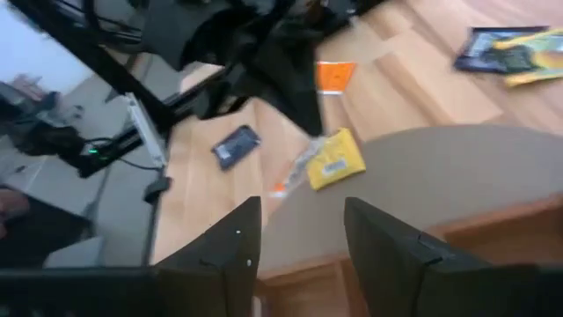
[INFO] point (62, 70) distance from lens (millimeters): 3882
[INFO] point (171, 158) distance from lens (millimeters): 538
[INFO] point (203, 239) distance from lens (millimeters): 69
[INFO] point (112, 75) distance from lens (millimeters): 507
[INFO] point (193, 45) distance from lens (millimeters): 193
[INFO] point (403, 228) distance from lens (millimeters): 78
